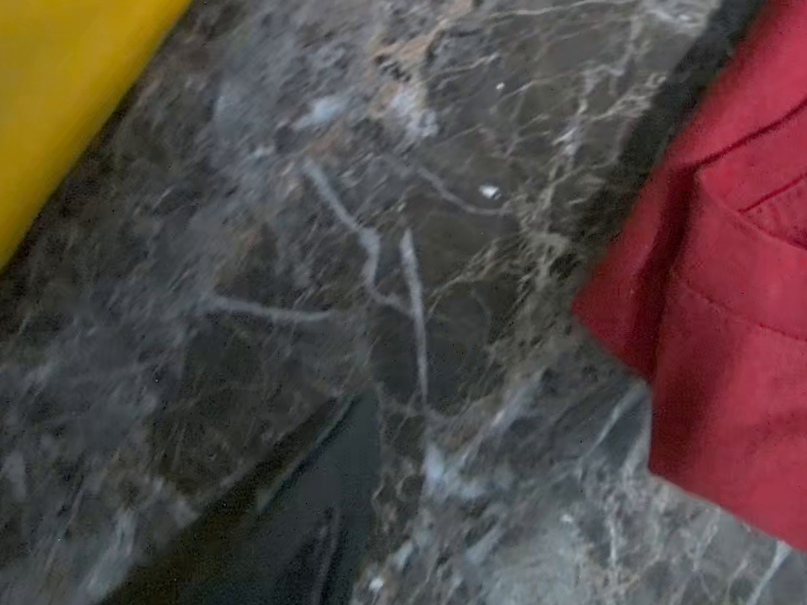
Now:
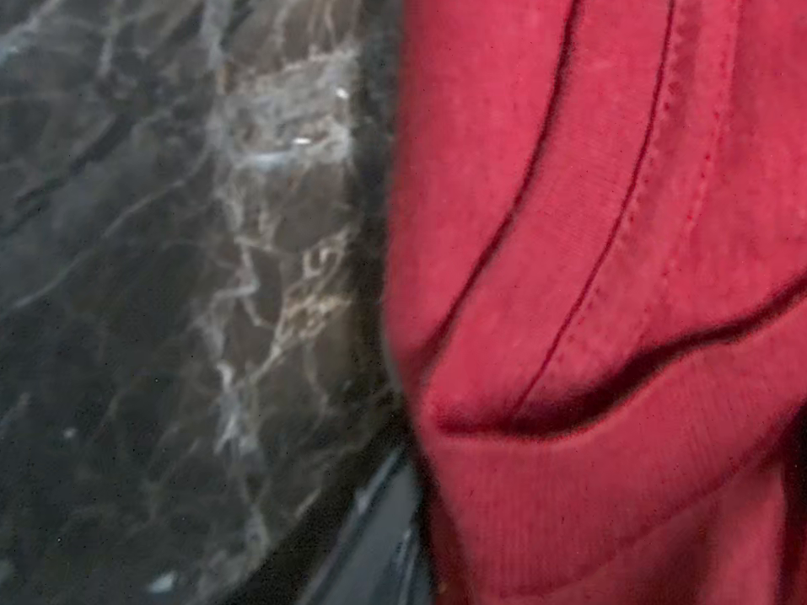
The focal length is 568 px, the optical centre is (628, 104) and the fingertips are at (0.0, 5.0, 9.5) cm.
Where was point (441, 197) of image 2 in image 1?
[750, 90]
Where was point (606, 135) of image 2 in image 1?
out of view
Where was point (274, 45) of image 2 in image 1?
out of view
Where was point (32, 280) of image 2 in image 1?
[532, 4]
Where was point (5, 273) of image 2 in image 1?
out of view
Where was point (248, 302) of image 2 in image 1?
[613, 79]
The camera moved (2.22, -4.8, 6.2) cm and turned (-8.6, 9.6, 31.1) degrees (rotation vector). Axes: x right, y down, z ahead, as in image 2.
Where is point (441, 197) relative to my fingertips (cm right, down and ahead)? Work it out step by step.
In image 1: (750, 90)
Lens distortion: small
Without the rotation = (750, 90) rotated by (8.6, -9.6, -31.1) degrees = (612, -28)
Shift in y = -28 − 197 = -225 px
Pixels from centre = -28 − 104 = -132 px
Depth = (focal length × move down − pixels from centre × move ahead) / shift = (568 × (-4.8) − (-132) × 6.2) / (-225) = (-2726.4 − (-818.4)) / (-225) = -1908 / (-225) = 8.5 cm
Right of the camera = (x − centre x) × depth / focal length = (441 − 628) × 8.5 / 568 = -2.8 cm
Down from the camera = (y − centre y) × depth / focal length = (197 − 104) × 8.5 / 568 = 1.4 cm
Offset = (right, down, depth) − fingertips = (-2.8, 1.4, 8.5) − (0.0, 5.0, 9.5) = (-2.8, -3.6, -1.0) cm
Between the fingers? no
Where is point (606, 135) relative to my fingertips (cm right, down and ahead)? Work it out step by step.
In image 1: out of view, so can't triangulate
Depth by eye ≈ 8.4 cm
Right of the camera = (x − centre x) × depth / focal length = (606 − 628) × 8.4 / 568 = -0.3 cm
Down from the camera = (y − centre y) × depth / focal length = (135 − 104) × 8.4 / 568 = 0.5 cm
Offset = (right, down, depth) − fingertips = (-0.3, 0.5, 8.4) − (0.0, 5.0, 9.5) = (-0.3, -4.5, -1.1) cm
Between the fingers? no
